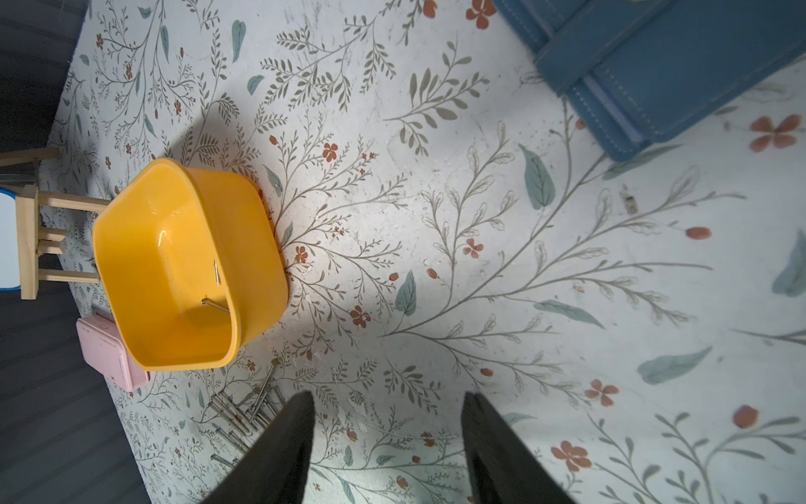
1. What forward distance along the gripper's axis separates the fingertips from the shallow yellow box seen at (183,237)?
around 24.5 centimetres
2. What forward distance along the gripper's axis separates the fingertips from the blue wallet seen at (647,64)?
around 7.4 centimetres
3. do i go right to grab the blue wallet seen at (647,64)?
yes
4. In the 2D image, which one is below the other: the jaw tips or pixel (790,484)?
pixel (790,484)
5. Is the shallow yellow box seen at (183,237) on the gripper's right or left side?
left
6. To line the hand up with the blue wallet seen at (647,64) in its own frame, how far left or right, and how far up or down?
right: 10.5 centimetres, then up: 9.9 centimetres
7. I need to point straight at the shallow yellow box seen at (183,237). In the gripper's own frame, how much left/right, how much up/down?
left: 25.4 centimetres, then down: 5.5 centimetres
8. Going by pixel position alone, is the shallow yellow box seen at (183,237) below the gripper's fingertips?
no
